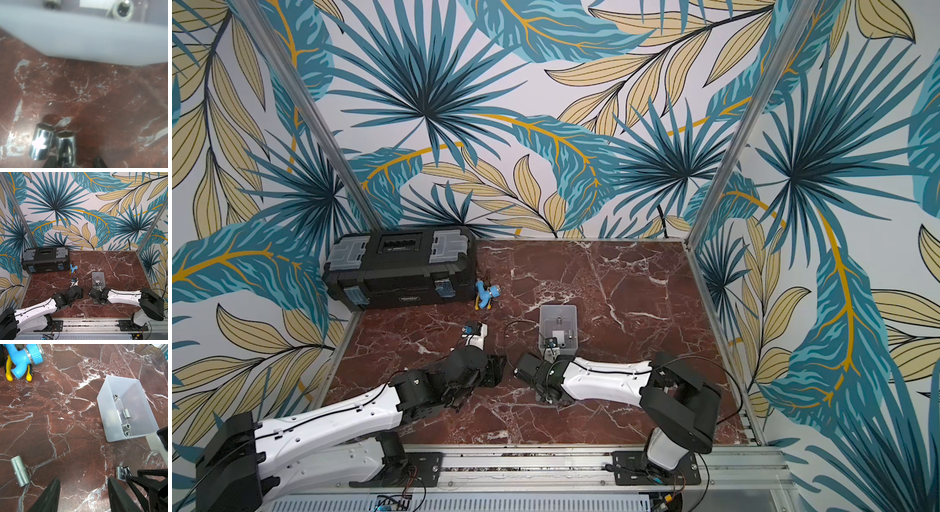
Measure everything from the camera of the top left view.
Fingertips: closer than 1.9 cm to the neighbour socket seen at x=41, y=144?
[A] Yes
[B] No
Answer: [B] No
